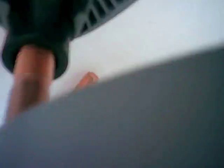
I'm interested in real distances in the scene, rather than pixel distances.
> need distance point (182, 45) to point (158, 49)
Approximately 4.8 cm.
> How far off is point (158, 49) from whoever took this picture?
30.3 cm or so.
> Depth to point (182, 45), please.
Point (182, 45) sits about 30.5 cm away.
